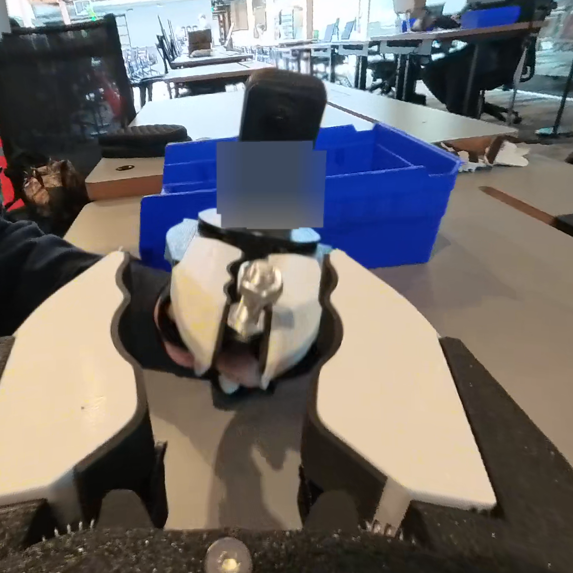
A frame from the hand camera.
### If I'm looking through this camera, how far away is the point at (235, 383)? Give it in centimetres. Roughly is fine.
Approximately 25 cm.

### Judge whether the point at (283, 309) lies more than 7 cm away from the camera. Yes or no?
yes

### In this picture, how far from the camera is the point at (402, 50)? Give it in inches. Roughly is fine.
Estimated at 134 in.

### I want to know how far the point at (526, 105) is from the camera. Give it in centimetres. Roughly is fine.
About 457 cm from the camera.

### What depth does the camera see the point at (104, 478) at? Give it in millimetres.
Around 62 mm.

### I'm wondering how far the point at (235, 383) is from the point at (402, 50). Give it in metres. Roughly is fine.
My estimate is 3.81 m.

